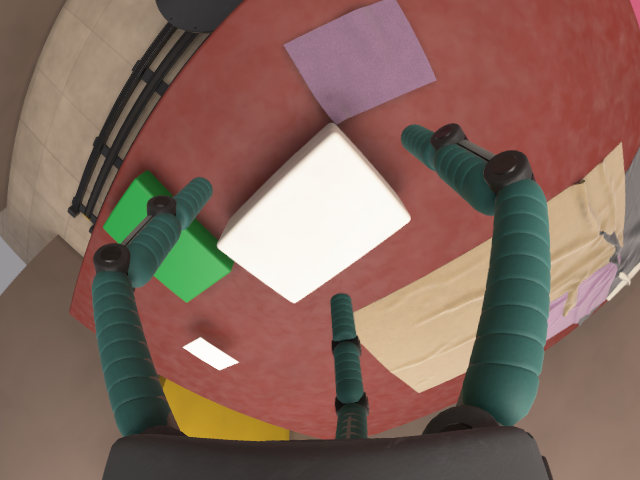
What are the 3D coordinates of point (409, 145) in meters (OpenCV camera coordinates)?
(0.044, -0.046, 0.126)

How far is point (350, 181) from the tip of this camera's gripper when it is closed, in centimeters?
21.9

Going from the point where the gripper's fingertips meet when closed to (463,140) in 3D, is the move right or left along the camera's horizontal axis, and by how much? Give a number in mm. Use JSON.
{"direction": "right", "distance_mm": 57}

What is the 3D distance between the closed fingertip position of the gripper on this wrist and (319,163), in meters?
0.208

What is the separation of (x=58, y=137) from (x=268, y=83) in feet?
5.154

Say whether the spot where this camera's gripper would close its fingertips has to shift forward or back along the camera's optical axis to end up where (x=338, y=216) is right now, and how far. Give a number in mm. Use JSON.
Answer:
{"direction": "forward", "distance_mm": 234}

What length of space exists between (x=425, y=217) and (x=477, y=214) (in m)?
0.118

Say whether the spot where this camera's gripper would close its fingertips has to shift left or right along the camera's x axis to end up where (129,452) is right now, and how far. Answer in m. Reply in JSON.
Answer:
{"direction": "left", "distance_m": 0.025}

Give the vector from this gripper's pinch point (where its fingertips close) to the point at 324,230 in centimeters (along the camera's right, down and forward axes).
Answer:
(0.8, 0.0, 24.6)

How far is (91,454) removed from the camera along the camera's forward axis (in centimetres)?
78.6

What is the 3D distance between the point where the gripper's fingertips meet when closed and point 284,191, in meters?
0.222

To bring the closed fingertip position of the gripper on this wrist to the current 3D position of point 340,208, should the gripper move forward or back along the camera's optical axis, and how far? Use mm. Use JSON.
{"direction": "forward", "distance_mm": 227}

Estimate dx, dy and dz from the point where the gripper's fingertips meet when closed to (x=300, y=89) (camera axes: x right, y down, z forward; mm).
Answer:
(-28, -213, 213)

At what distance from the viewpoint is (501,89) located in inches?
14.35

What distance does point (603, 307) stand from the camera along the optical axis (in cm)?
79.5

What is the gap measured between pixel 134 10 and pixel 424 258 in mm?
1488

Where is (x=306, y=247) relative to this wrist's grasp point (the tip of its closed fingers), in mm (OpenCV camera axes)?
(-19, 26, 262)

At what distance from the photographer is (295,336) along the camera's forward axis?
27.23 inches

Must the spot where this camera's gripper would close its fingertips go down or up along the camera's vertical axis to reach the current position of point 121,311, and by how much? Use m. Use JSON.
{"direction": "down", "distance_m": 0.035}

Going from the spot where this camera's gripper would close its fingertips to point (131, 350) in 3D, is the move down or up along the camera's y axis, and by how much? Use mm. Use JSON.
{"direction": "down", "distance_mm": 44}
